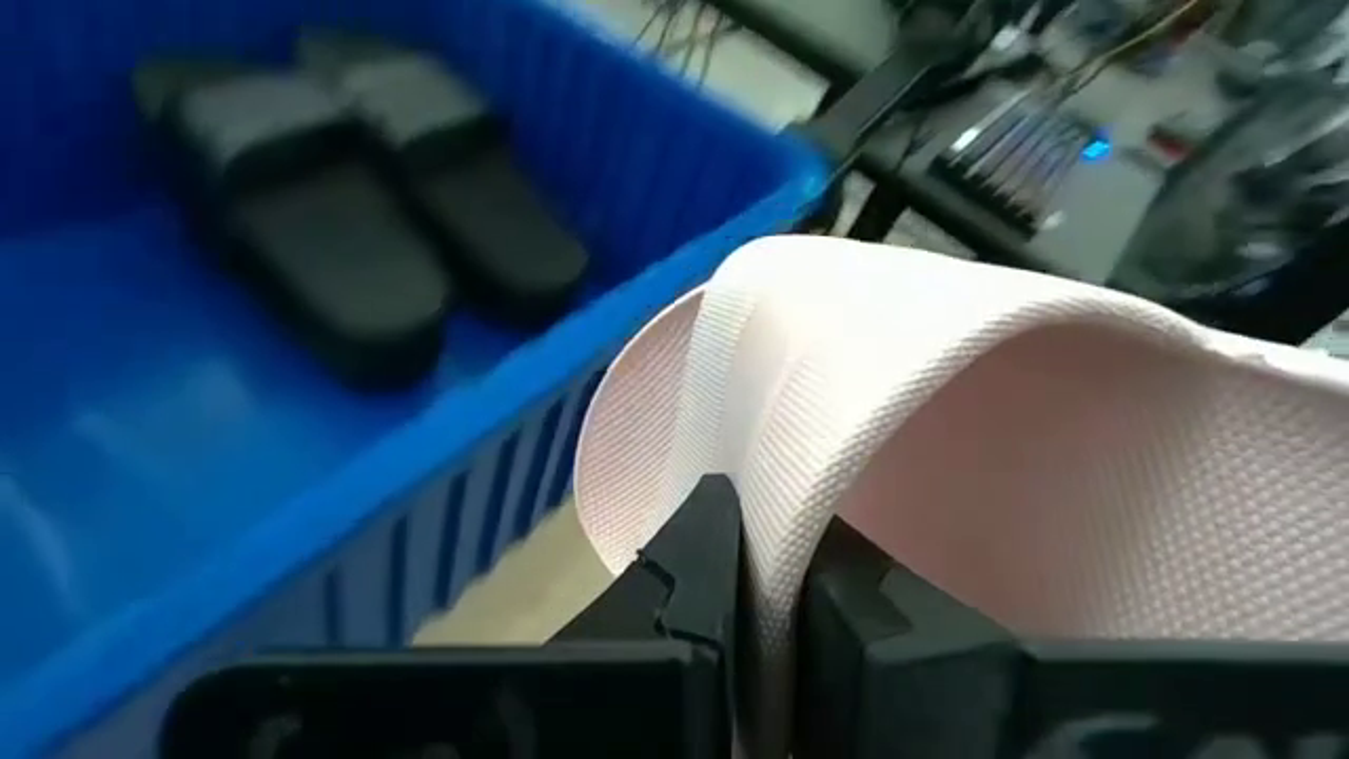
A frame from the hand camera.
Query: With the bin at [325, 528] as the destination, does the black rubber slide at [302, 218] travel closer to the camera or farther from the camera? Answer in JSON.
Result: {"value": "closer"}
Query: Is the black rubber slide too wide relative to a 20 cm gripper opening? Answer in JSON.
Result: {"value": false}
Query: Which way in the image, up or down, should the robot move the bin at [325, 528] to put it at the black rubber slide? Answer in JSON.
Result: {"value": "up"}
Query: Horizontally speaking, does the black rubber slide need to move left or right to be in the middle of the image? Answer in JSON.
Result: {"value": "right"}
